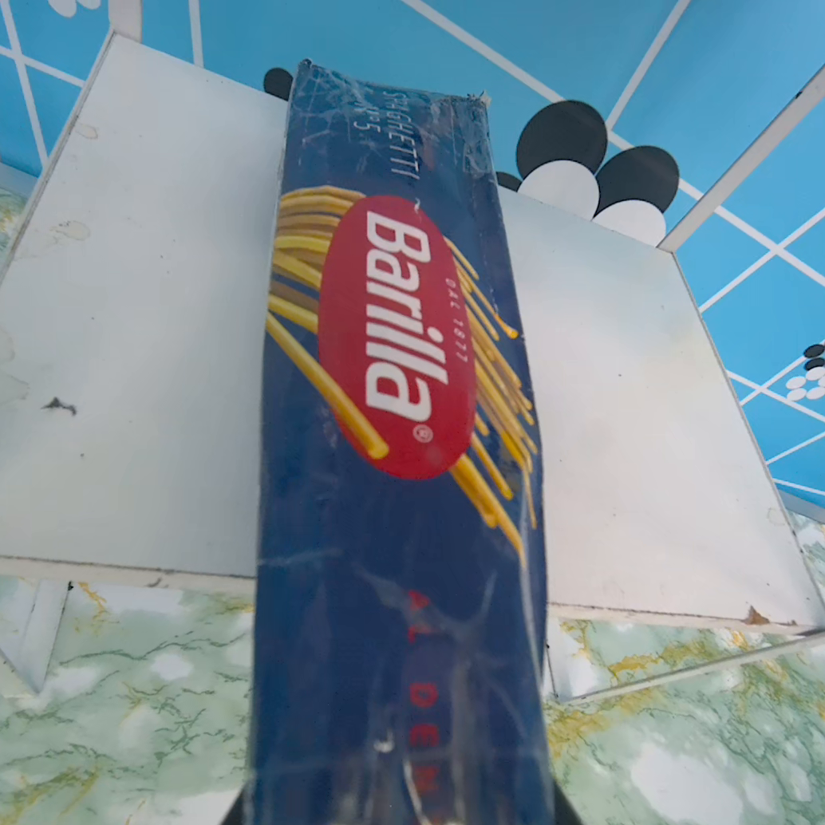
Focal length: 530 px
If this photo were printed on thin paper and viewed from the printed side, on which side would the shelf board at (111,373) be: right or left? Left.
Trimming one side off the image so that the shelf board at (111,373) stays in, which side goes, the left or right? Right.
